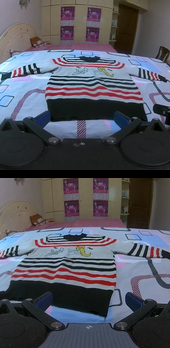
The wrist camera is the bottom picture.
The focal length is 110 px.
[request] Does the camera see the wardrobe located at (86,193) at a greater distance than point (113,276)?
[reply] Yes
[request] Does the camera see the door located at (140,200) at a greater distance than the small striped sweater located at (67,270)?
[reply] Yes
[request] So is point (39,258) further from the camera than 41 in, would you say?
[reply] No
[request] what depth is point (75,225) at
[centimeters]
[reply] 186.5
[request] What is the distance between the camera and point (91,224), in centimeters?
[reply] 186.2
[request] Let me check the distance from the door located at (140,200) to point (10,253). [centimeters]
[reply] 298.9
